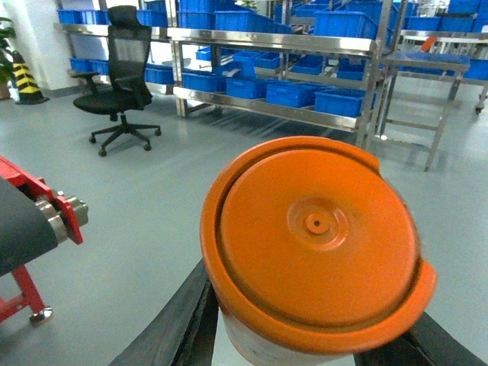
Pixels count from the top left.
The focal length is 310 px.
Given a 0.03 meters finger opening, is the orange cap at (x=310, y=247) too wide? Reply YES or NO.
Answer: YES
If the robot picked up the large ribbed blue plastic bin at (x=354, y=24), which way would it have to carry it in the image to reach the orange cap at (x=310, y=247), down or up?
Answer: down
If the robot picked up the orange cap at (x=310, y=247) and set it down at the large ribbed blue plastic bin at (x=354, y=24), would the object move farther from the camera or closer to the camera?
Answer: farther
